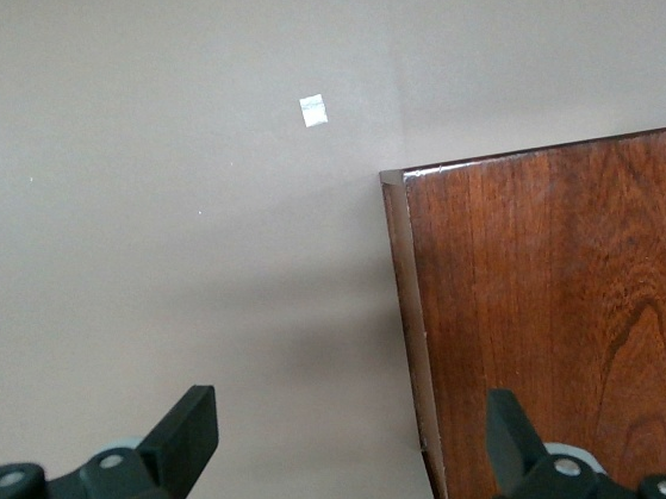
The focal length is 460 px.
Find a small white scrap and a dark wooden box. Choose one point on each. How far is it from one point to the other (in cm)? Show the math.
Small white scrap: pixel (313, 106), depth: about 48.7 cm
Dark wooden box: pixel (561, 269), depth: about 31.0 cm
Difference in the image plane: about 24.7 cm
Depth difference = 48.7 - 31.0 = 17.7 cm
Straight-line distance = sqrt(difference in the image plane^2 + depth difference^2) = sqrt(24.7^2 + 17.7^2) = 30.4 cm
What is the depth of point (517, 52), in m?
0.484
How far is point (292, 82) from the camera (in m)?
0.482
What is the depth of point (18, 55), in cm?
46.8
